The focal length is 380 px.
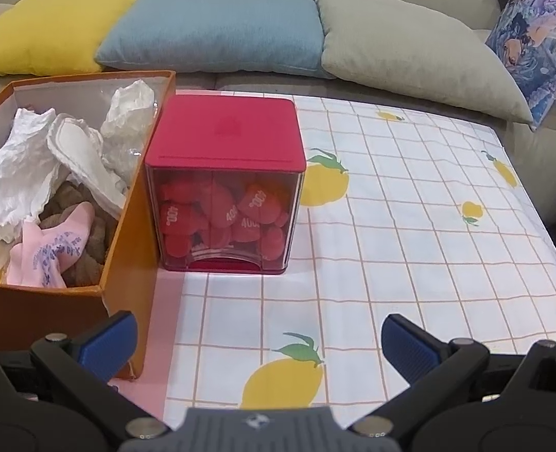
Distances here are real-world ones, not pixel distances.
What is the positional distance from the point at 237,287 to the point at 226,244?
0.042 metres

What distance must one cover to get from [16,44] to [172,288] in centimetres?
67.2

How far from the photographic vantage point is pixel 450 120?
25.62 inches

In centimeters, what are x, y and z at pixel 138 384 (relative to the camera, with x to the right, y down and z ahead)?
(-10.6, 12.3, 26.6)

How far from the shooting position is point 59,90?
1.278 ft

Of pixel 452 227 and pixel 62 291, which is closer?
pixel 62 291

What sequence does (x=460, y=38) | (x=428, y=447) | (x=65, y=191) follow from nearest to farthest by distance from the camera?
(x=428, y=447)
(x=65, y=191)
(x=460, y=38)

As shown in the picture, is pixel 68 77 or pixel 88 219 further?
pixel 68 77

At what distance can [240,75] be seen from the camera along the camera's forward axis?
2.271ft

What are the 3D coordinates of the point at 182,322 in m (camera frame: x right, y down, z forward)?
(-0.080, 0.082, 0.314)

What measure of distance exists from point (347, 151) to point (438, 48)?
1.138ft

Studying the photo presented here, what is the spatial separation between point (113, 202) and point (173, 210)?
51 mm

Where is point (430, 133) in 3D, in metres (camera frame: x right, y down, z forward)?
(0.253, -0.152, 0.594)

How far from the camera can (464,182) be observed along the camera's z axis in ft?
1.670

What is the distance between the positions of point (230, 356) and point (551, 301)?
0.362 meters

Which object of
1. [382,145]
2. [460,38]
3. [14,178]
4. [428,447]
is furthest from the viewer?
[460,38]

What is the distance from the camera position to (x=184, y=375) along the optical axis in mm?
279

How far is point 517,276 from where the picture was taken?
15.20 inches

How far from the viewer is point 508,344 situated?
0.320 metres

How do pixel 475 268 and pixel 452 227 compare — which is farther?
pixel 452 227

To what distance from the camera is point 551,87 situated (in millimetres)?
694

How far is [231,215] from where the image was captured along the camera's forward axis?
0.314 m

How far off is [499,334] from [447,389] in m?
0.334
